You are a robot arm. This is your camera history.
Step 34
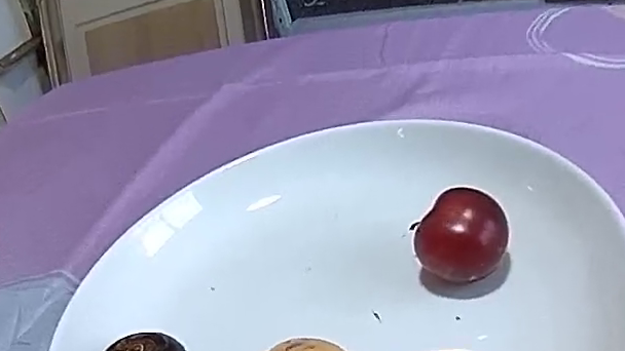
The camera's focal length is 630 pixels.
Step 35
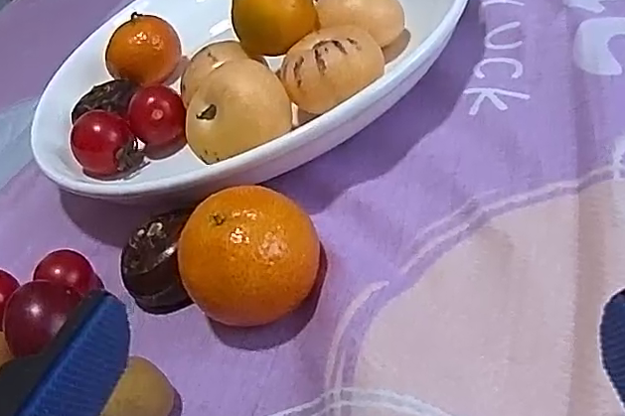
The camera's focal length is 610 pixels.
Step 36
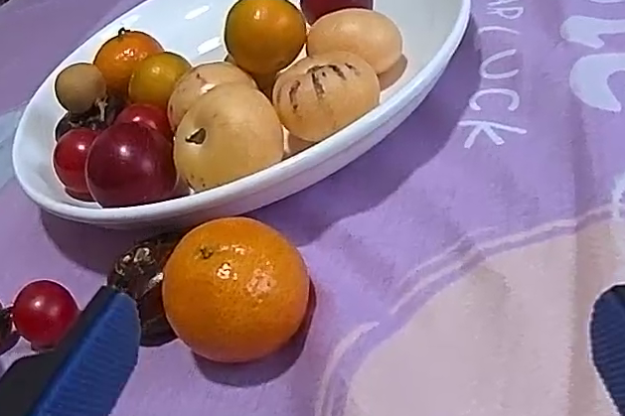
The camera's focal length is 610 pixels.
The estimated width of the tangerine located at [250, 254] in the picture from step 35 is 4.7 centimetres.
